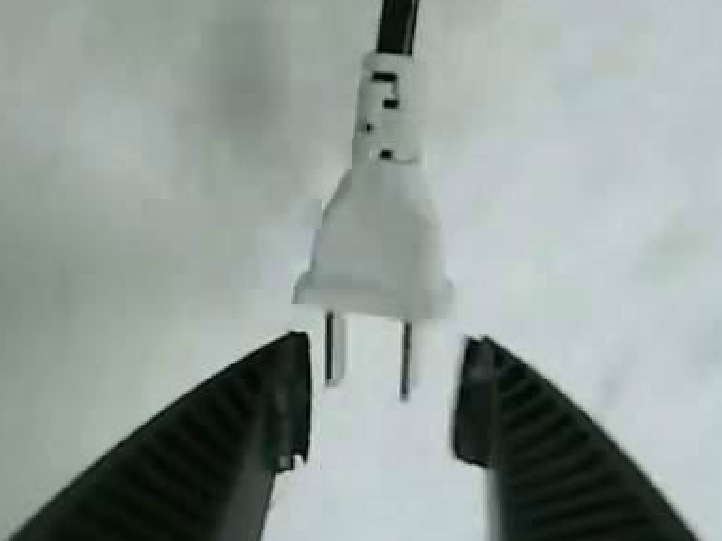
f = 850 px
From this vantage point, how far off is the spot at [482, 387]? Use m.
about 0.119 m

Does the spot at [546, 483] lie beyond 0.2 m of the camera?
no

Out of the spot at [196, 449] and the spot at [653, 72], which is closer in?
the spot at [196, 449]

If you measured straight from the spot at [596, 162] to the spot at [196, 449] with a ruler, what would you get? Use m.
about 0.090 m

I want to know how far the spot at [21, 384] is from the camera. Use m.
about 0.165 m

Could you work out the distance between the spot at [653, 72] and the spot at [21, 384]? Use m.
about 0.131 m

How far are the spot at [687, 104] and the spot at [482, 387] from each other? Use m.
about 0.069 m

Is the spot at [596, 162] less than 0.26 m out from the lens?
yes

